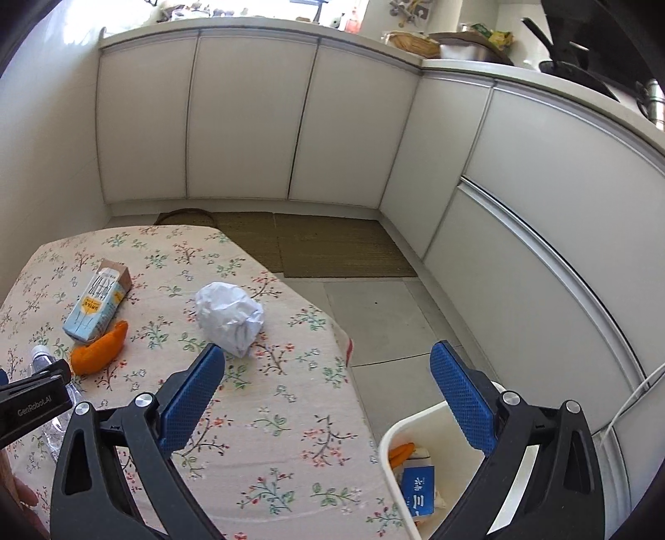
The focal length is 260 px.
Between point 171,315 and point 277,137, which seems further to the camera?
point 277,137

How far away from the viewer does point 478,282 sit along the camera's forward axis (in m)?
0.585

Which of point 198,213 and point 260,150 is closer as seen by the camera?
point 260,150

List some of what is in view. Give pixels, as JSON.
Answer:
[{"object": "bottle", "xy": [41, 357]}]

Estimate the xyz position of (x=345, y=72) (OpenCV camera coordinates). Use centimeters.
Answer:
(6.1, -69.1, 67.2)

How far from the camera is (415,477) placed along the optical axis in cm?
32.0

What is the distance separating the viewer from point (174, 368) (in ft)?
0.733

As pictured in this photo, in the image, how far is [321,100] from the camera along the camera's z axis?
730mm

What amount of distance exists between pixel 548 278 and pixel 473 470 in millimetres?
399

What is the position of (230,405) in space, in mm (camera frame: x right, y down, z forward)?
(-94, 127, 212)

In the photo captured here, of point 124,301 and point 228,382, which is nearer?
point 228,382

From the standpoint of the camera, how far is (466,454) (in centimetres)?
30.9

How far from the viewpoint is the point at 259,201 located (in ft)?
3.139

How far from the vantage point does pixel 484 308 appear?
56.2cm

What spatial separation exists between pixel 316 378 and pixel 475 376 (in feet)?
0.671

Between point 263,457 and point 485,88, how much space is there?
878 millimetres

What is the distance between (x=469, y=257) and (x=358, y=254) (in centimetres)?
41.7

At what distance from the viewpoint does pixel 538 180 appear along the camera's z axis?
1.268 feet
